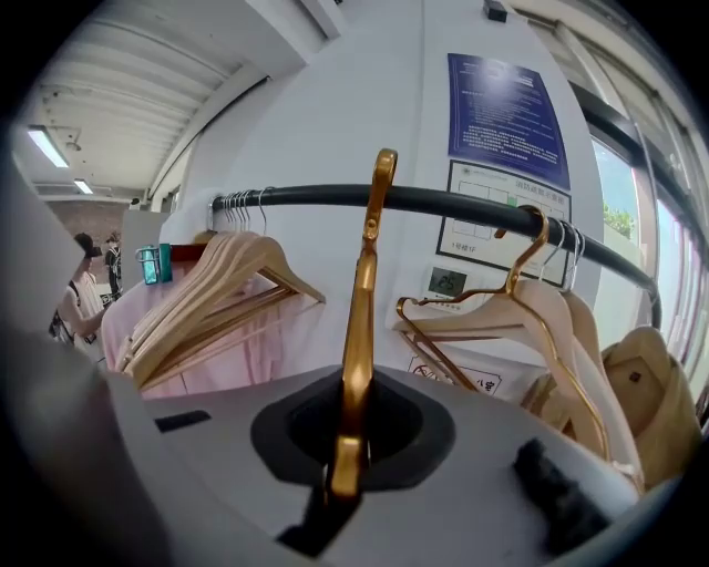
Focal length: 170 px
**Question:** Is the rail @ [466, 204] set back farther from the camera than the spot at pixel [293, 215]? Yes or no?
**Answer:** No.

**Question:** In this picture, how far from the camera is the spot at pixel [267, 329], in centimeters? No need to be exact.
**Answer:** Approximately 48 centimeters.

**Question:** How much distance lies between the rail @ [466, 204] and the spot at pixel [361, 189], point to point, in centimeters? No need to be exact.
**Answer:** Approximately 11 centimeters.

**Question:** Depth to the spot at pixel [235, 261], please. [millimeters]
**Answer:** Approximately 189 millimeters.

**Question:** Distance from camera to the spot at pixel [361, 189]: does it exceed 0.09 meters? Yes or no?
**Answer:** Yes.

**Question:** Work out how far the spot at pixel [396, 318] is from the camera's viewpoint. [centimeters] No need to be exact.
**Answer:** Approximately 35 centimeters.

